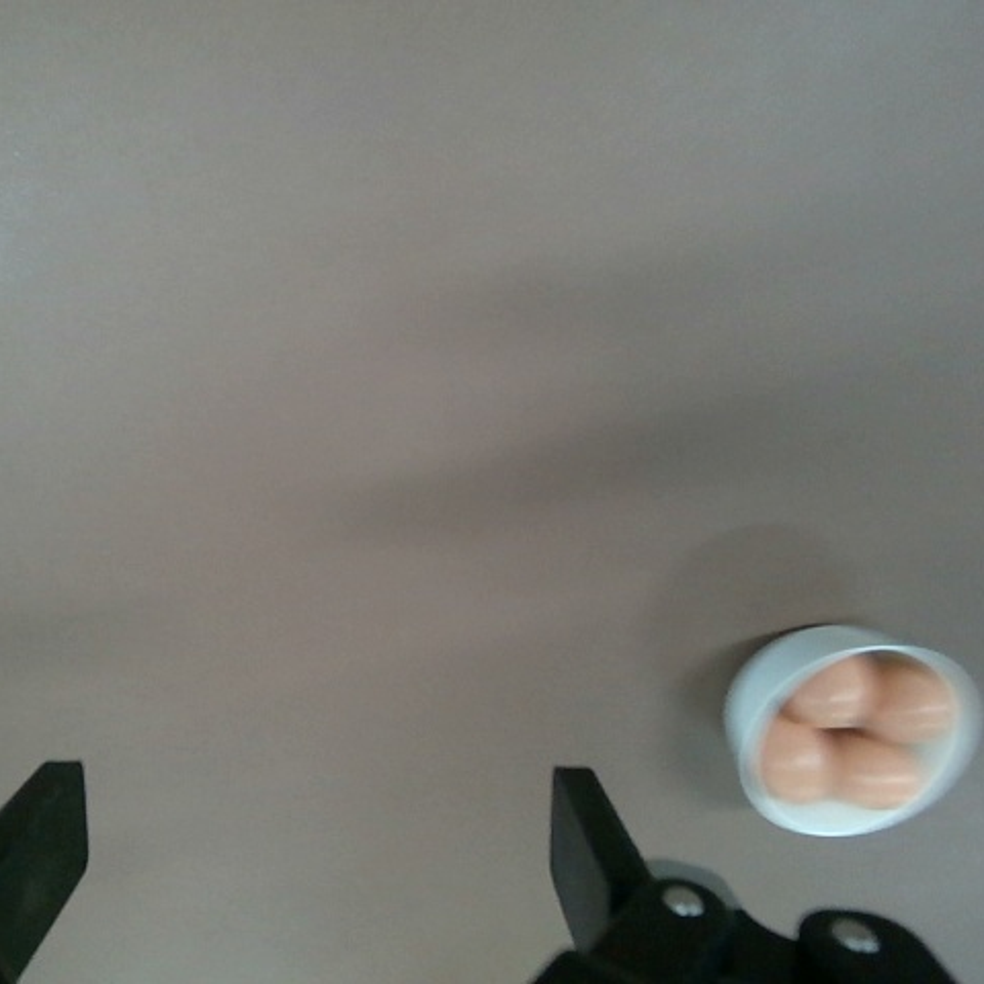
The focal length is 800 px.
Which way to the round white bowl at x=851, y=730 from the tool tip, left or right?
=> right
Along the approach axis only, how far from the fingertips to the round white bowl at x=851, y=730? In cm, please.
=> ~25.1 cm
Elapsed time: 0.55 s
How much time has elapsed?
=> The elapsed time is 0.55 s.
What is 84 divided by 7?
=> 12
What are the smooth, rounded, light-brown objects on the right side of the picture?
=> Eggs
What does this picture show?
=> A white bowl holding four brown eggs sits on a plain greyish surface, with black gripper fingers at the bottom of the view.
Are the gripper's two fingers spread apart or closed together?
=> Spread apart
